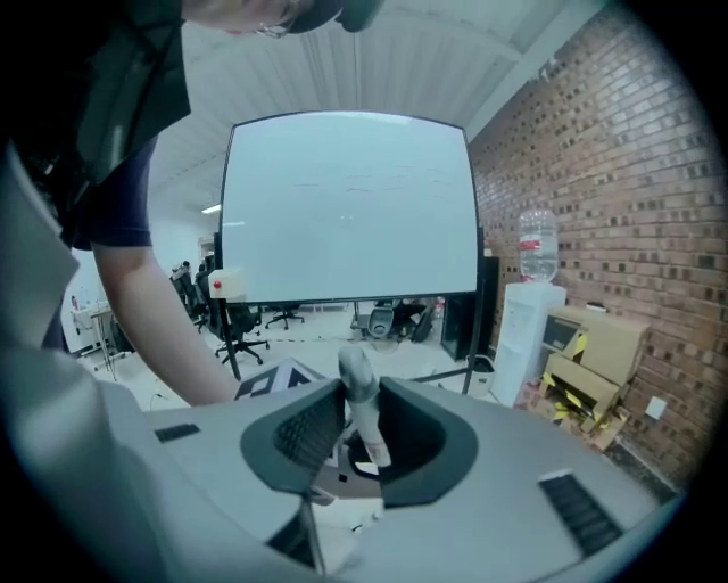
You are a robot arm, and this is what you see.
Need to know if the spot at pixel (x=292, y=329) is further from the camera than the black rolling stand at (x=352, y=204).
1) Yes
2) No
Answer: 1
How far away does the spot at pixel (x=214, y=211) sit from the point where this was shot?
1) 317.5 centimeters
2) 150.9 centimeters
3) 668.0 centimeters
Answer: 1
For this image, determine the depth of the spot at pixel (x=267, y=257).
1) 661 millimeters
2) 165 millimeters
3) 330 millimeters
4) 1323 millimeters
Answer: 1
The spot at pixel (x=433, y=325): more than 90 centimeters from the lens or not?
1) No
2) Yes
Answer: 2
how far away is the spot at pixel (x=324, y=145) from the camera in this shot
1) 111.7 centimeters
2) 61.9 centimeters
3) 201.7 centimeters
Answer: 2
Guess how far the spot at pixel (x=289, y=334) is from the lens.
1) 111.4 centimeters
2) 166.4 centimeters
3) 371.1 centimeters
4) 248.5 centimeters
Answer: 4
